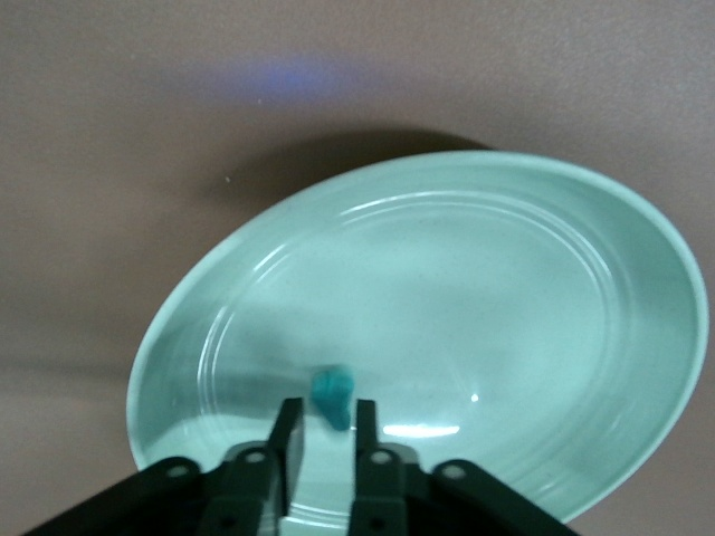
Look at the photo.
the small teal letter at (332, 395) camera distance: 15.3 cm
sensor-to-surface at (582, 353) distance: 16.7 cm
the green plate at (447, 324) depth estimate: 15.3 cm
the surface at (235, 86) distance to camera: 11.5 cm
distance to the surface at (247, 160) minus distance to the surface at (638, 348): -3.6 cm
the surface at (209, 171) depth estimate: 12.5 cm
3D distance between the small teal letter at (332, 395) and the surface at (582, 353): 9.8 cm
